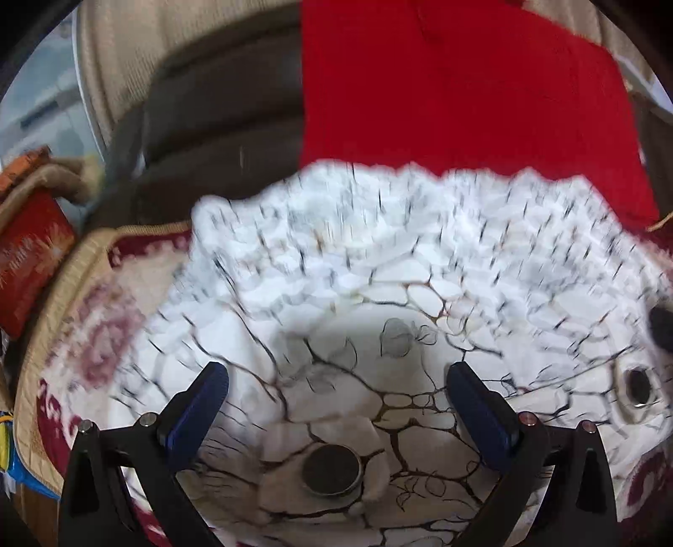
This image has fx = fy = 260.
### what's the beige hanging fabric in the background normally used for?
covering a window

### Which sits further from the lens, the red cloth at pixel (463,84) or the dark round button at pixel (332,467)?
The red cloth

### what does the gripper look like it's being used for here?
it looks like it's handling or folding cloth on a padded seat.

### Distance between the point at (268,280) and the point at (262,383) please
0.079 meters

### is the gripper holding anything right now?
doesn't look like it, the jaws are open

